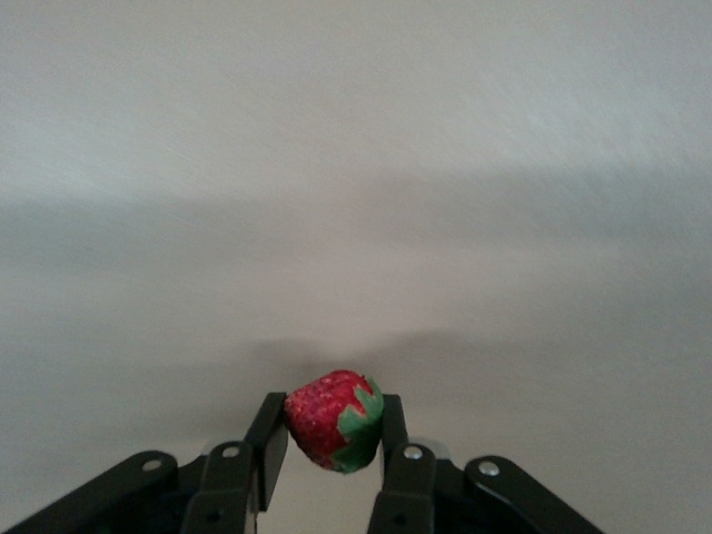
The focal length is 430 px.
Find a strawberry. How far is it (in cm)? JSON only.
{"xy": [332, 418], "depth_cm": 13.3}
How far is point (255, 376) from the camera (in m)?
0.197
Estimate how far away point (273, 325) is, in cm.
19.3
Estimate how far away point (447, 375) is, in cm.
19.9
